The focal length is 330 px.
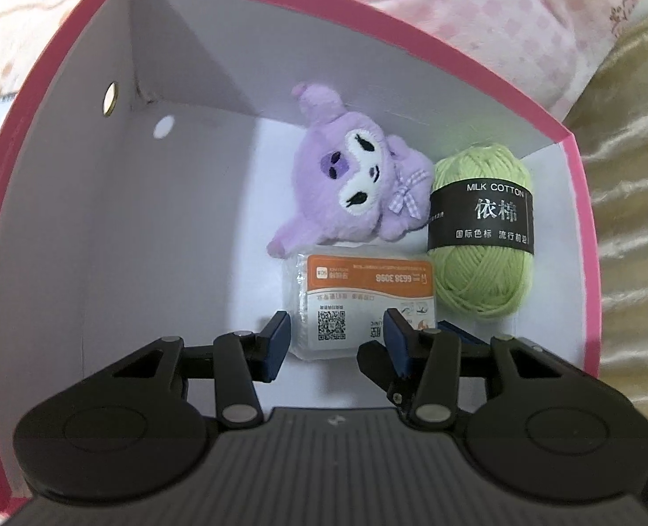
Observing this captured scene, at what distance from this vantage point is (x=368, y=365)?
0.498ft

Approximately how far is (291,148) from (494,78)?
0.432 feet

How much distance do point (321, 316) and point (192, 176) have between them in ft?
0.356

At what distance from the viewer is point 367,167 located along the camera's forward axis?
0.174m

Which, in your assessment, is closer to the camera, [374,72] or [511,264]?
[374,72]

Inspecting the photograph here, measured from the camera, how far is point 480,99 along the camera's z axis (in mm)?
158

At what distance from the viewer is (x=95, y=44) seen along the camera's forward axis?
8.5 centimetres

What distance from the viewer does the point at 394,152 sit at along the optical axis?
193mm

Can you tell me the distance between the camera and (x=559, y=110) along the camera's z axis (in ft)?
0.934

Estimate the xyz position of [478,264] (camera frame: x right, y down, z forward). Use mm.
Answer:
(88, 2, 175)

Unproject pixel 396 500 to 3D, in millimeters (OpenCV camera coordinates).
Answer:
(11, 38, 41)

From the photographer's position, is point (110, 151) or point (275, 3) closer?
point (275, 3)

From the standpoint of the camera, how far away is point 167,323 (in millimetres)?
161

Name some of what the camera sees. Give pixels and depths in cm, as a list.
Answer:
- pink-rimmed box (580, 216): 16.7 cm
- orange label (366, 295): 17.2 cm
- purple plush toy (353, 194): 17.4 cm

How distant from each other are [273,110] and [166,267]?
11.4 cm

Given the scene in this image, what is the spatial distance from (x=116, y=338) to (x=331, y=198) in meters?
0.139

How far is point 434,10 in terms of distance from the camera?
0.209 m

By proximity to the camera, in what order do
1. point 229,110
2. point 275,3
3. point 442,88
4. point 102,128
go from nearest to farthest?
1. point 275,3
2. point 102,128
3. point 442,88
4. point 229,110
